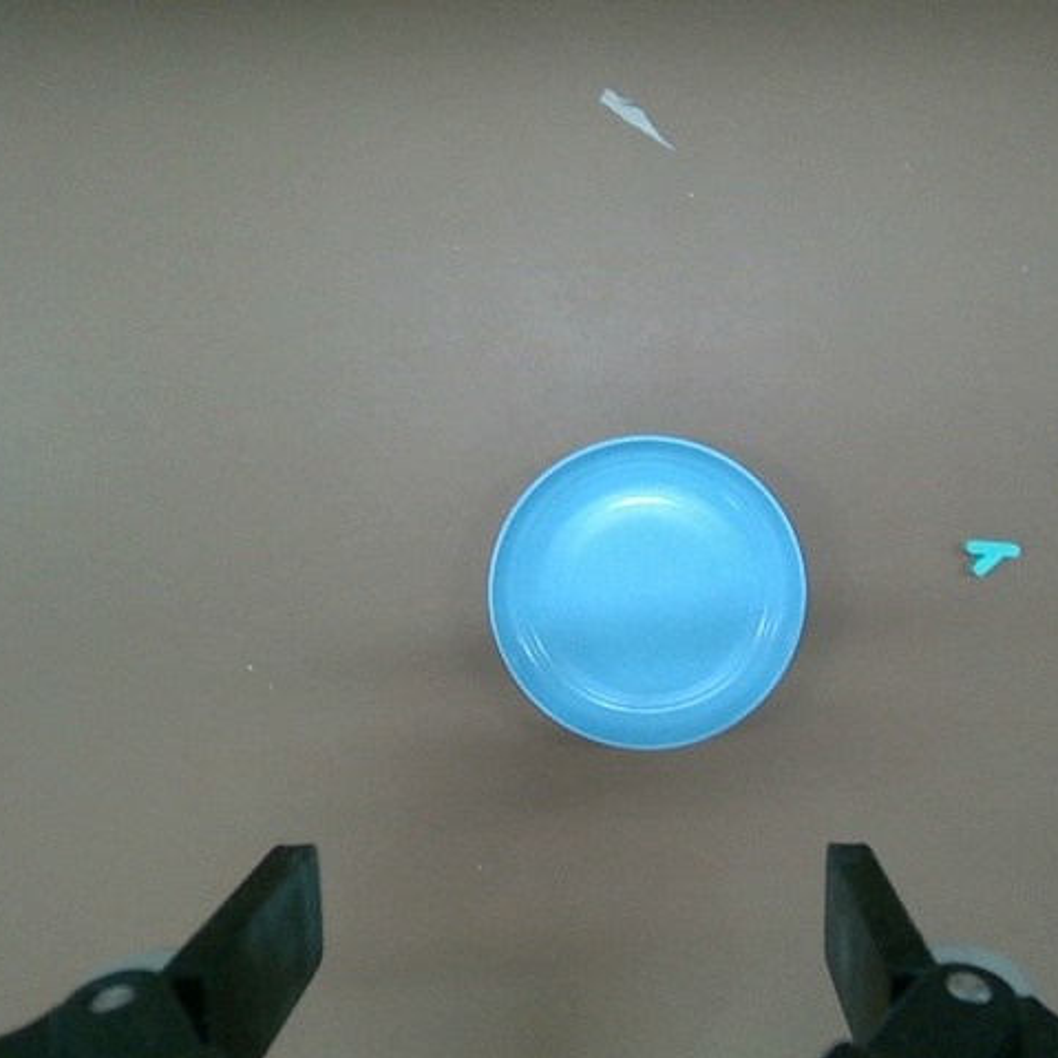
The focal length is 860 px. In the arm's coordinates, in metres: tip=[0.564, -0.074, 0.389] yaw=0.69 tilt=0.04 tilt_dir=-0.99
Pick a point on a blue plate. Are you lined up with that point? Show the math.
Blue plate: at (650, 564)
Spot straight below the gripper: (617, 558)
Offset right in the picture ≈ 0.022 m
Offset up in the picture ≈ -0.004 m
Picture right, in the arm's axes = (cos(yaw), sin(yaw)) = (cos(0.69), sin(0.69)) = (0.771, 0.637)
Picture up, in the arm's axes = (-sin(yaw), cos(yaw)) = (-0.637, 0.771)
Move = offset right × picture right + offset up × picture up = 0.022 × (0.771, 0.637) + (-0.004) × (-0.637, 0.771) = (0.020, 0.011) m
Goal = tip + move = (0.564, -0.074) + (0.020, 0.011) = (0.584, -0.063) m
Length of the move = √(0.020² + 0.011²) = 0.023 m
Lined up (within 0.02 m)? 0.023 ≥ 0.02, so no
